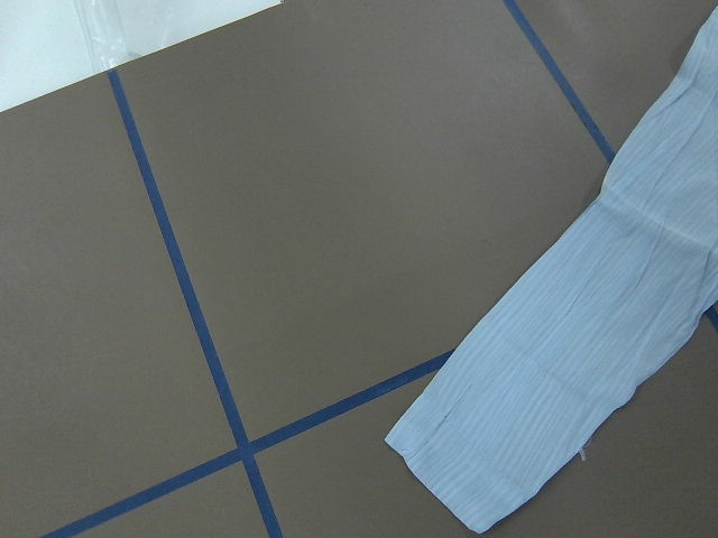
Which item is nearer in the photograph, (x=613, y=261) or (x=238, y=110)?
(x=613, y=261)

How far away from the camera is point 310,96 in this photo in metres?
0.514

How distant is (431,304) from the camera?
1.481 feet

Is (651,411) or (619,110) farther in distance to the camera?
(619,110)

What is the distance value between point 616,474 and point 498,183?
0.262 m

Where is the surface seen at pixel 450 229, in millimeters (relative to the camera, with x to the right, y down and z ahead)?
(82, -39, 470)

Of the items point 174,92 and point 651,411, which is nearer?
point 651,411

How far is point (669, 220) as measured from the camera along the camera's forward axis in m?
0.462

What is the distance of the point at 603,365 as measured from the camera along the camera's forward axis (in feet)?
1.407

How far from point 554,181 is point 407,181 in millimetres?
134

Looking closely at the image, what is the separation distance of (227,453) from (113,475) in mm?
94

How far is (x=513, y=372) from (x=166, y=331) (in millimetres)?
297

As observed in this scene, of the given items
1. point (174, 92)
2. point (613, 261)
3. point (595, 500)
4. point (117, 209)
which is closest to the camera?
point (595, 500)

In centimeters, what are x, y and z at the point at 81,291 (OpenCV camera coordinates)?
(-24.9, 1.8, 46.7)

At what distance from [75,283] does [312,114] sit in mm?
268

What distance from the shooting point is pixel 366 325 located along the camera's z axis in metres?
0.449

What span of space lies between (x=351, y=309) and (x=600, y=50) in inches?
14.07

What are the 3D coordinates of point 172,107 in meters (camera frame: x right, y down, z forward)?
(-0.186, -0.164, 0.517)

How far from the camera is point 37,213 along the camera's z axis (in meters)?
0.490

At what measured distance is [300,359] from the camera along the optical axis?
0.443 m

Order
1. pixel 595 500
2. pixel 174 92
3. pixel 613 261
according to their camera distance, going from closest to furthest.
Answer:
1. pixel 595 500
2. pixel 613 261
3. pixel 174 92

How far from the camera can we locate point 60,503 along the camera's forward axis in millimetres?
417

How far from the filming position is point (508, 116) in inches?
19.65
